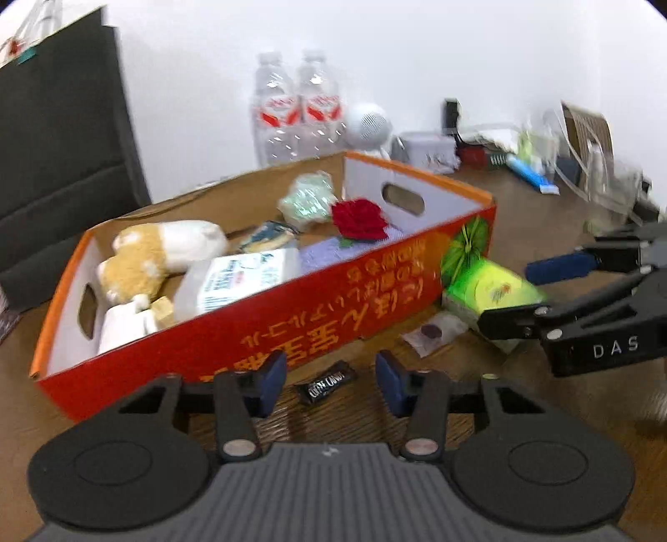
Pixel [357, 299] is at a depth of 17.7 centimetres.
Between pixel [159, 74] and pixel [579, 257], the nearer to the camera turns out to be pixel [579, 257].
Of the two, pixel [554, 400] and pixel [324, 143], the farther is pixel [324, 143].
The distance from the camera to pixel [588, 283] is 23.0 centimetres.
In this image, the depth of pixel [172, 360] is roughly 13.1 centimetres.
